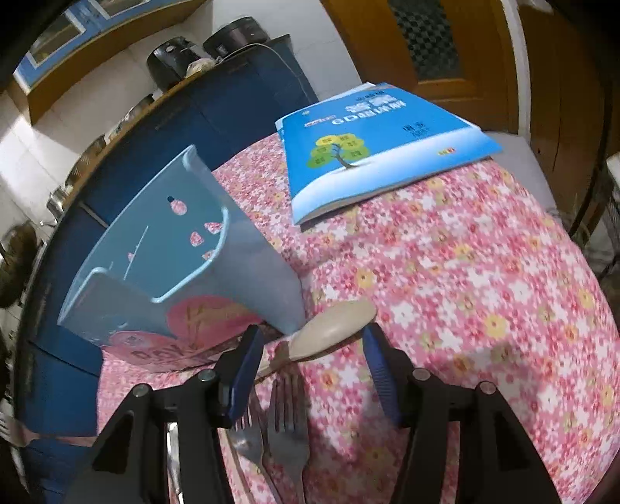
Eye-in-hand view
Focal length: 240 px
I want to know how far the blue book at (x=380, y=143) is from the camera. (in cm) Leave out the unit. 19.4
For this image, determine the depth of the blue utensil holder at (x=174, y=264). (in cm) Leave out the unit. 16.1
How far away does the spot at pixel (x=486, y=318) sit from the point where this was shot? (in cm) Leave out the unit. 9.5
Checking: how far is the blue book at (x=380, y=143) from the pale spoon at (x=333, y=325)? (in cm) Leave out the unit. 17.3
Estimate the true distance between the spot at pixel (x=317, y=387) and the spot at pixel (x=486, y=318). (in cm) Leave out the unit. 9.7
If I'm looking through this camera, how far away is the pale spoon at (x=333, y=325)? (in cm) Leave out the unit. 12.1
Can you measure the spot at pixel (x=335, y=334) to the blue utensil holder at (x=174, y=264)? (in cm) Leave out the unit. 12.9
